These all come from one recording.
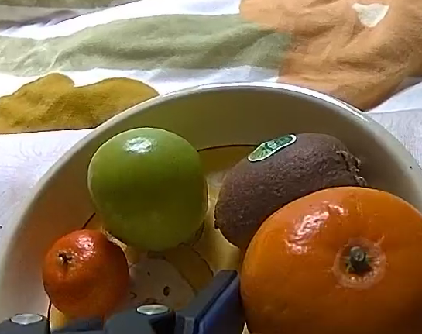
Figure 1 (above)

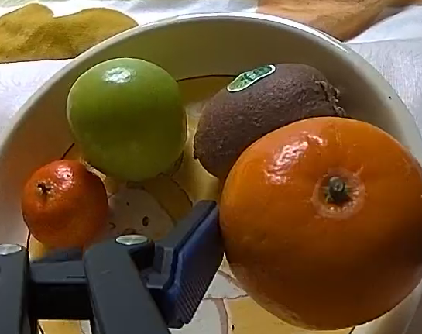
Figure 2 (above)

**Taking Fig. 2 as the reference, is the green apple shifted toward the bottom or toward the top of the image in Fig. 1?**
Toward the bottom.

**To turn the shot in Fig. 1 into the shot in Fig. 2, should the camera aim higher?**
No.

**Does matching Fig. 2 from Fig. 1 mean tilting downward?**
Yes.

